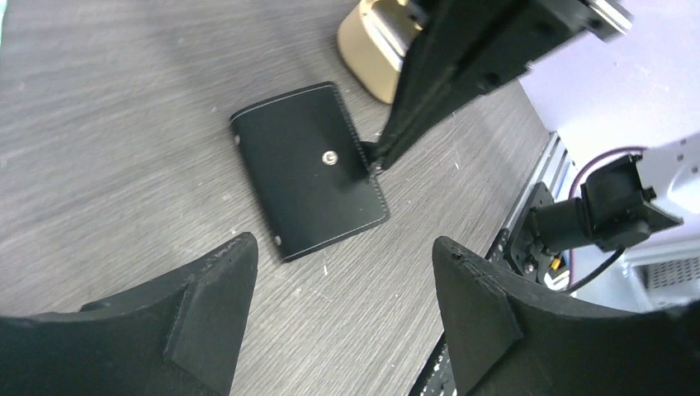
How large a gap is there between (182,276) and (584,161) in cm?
79.0

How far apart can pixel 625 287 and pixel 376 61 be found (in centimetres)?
65.4

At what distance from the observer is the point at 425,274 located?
1.059ft

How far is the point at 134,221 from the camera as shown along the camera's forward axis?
7.45 inches

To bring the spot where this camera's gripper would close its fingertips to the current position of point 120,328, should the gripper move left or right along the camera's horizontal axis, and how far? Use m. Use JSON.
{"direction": "left", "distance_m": 0.037}

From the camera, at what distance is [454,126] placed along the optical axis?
1.462 feet

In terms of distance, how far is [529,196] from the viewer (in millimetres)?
513

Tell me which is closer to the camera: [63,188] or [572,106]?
[63,188]

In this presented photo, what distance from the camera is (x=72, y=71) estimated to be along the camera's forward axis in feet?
0.633

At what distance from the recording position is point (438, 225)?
1.176 feet

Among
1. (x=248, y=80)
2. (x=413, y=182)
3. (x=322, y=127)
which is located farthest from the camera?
(x=413, y=182)

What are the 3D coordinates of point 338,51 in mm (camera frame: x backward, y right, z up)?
(-346, -11, 145)

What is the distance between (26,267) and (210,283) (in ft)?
0.392

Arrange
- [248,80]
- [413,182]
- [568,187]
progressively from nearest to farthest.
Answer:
1. [248,80]
2. [413,182]
3. [568,187]

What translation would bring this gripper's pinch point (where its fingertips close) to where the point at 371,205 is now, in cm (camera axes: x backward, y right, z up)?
(-8.7, 1.7, 1.4)

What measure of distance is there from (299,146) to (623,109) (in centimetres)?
65.1

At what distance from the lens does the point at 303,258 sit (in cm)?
24.7

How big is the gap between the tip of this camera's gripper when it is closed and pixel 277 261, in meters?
0.099

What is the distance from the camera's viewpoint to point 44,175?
0.171m

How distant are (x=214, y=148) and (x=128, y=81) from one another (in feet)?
0.200

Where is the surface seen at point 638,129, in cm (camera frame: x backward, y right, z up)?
(-62.0, 50.8, 12.6)

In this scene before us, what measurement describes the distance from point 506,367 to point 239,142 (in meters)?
0.202

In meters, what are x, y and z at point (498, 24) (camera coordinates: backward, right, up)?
(-0.153, 0.064, 0.076)

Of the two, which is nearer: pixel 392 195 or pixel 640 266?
pixel 392 195

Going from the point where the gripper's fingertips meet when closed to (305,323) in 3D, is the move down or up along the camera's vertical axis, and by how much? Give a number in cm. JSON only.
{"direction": "down", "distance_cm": 6.3}

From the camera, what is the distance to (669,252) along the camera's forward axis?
66.9 centimetres
